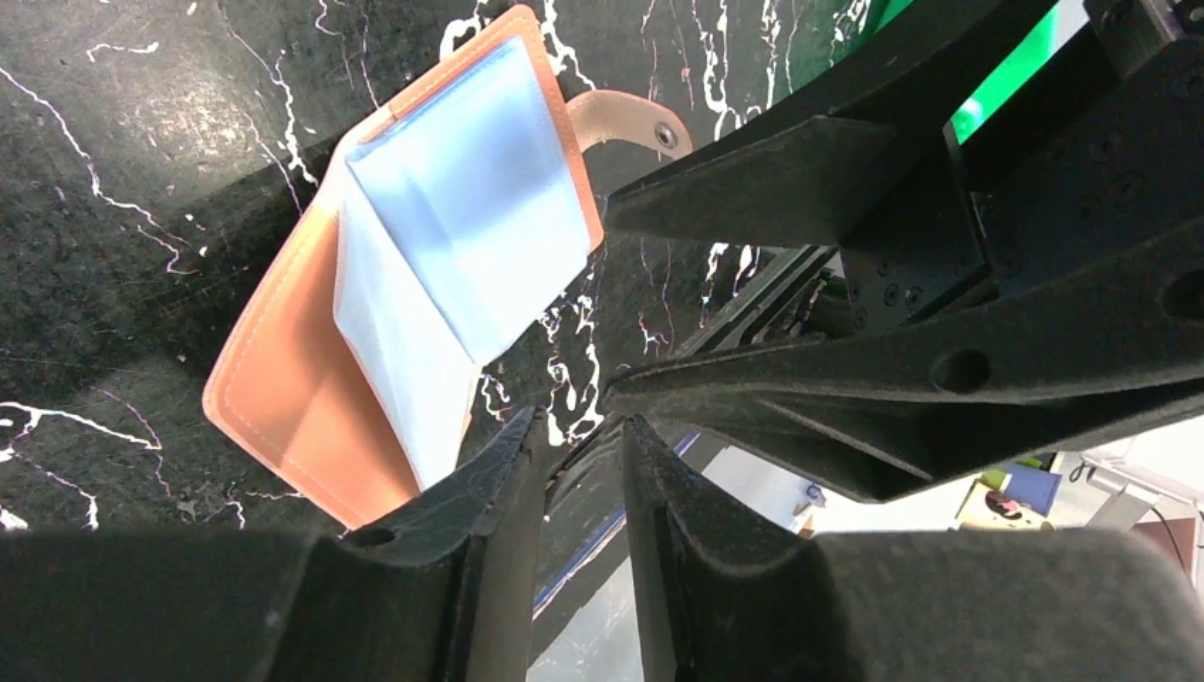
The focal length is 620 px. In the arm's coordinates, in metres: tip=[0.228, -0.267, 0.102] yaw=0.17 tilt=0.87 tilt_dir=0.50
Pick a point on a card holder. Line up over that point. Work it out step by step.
Card holder: pixel (357, 390)
Going straight down, the gripper lands at: (408, 313)
Error right in the image ≈ -0.024 m
Error up in the image ≈ -0.012 m
Image right, in the arm's axes = (cos(yaw), sin(yaw)) = (cos(0.17), sin(0.17)) = (0.986, 0.169)
Image up, in the arm's axes = (-sin(yaw), cos(yaw)) = (-0.169, 0.986)
Move = error right × image right + error up × image up = -0.024 × (0.986, 0.169) + (-0.012) × (-0.169, 0.986) = (-0.022, -0.016) m
Goal = tip + move = (0.228, -0.267) + (-0.022, -0.016) = (0.206, -0.283) m
Length of the move = √((-0.022)² + (-0.016)²) = 0.027 m
Lined up before moving (within 0.02 m)? 0.027 ≥ 0.02, so no
